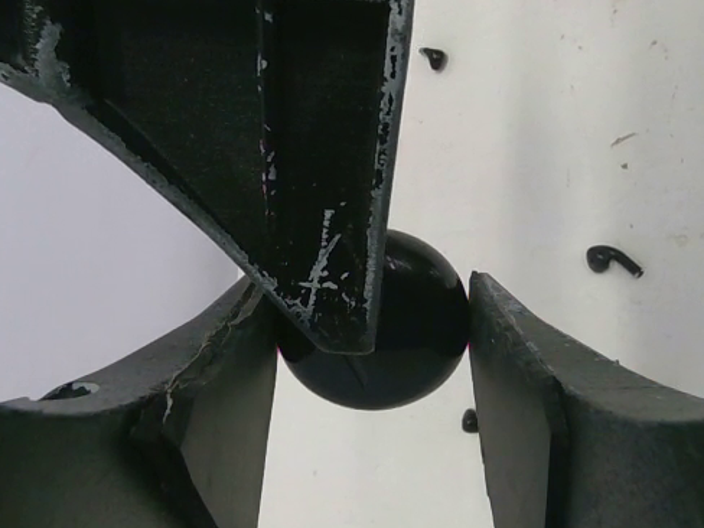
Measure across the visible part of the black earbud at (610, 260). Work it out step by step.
Physical size ≈ 2.7 cm
Edge pixels: (588, 257), (638, 264)
Size in pixels = √((638 - 588)² + (264 - 257)²) = 50 px
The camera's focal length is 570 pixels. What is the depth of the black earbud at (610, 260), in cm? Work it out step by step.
Distance = focal length · physical size / size in pixels = 570 · 2.7 / 50 = 30.8 cm
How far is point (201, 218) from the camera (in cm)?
11.4
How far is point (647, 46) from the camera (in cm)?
32.7
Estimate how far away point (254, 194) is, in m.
0.114
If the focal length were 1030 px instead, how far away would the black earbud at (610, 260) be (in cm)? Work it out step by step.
Distance = focal length · physical size / size in pixels = 1030 · 2.7 / 50 = 55.6 cm
